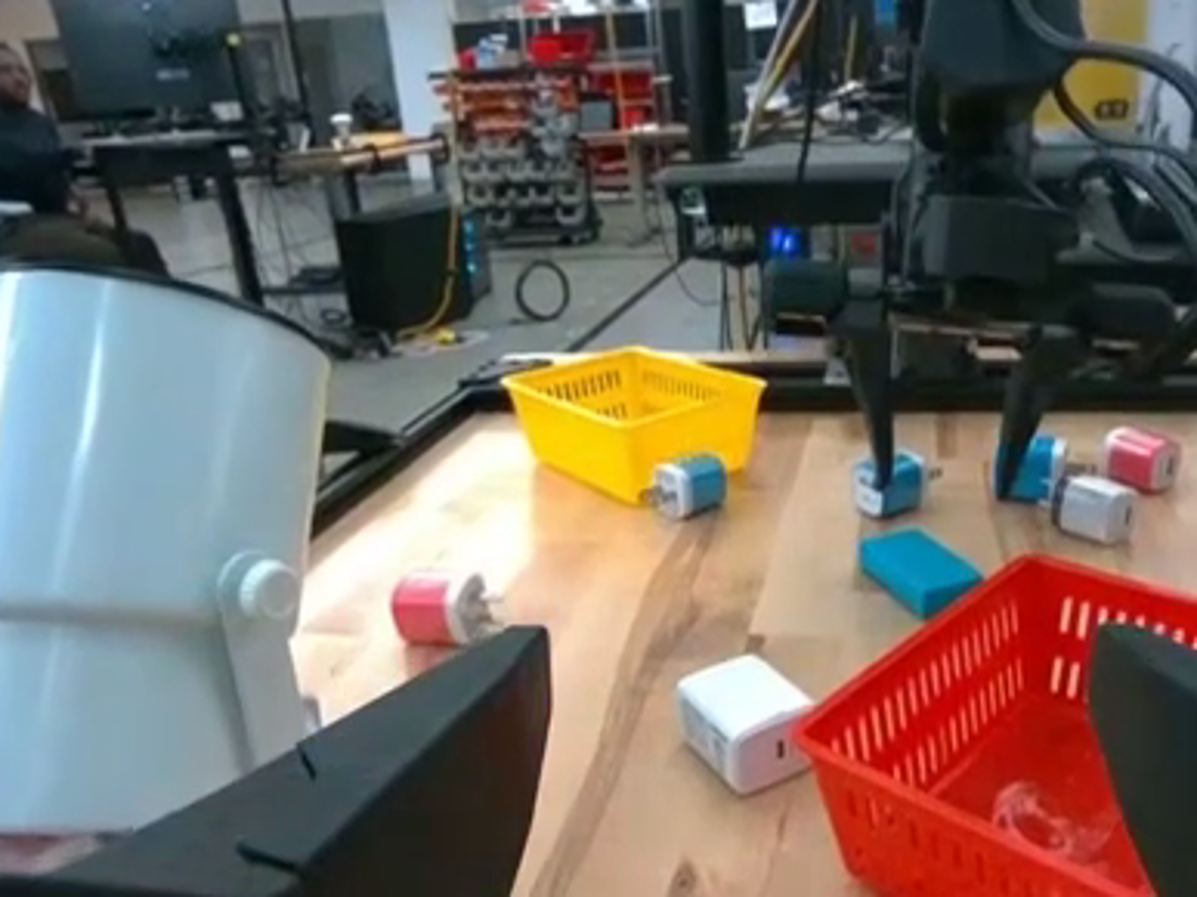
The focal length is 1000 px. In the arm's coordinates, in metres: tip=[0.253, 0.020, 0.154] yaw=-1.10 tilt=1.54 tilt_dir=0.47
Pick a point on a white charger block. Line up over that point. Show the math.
White charger block: at (743, 706)
Where the gripper would land: below the image
Error right in the image ~ -0.018 m
Error up in the image ~ 0.212 m
Image right, in the arm's axes = (cos(yaw), sin(yaw)) = (cos(-1.10), sin(-1.10)) = (0.454, -0.891)
Image up, in the arm's axes = (-sin(yaw), cos(yaw)) = (0.891, 0.454)
Move = error right * image right + error up * image up = -0.018 * (0.454, -0.891) + 0.212 * (0.891, 0.454) = (0.181, 0.112) m
New position = tip + move = (0.253, 0.020) + (0.181, 0.112) = (0.434, 0.132) m
Length of the move = sqrt(0.181**2 + 0.112**2) = 0.213 m
Lined up already (within 0.02 m)? 0.213 >= 0.02, so no
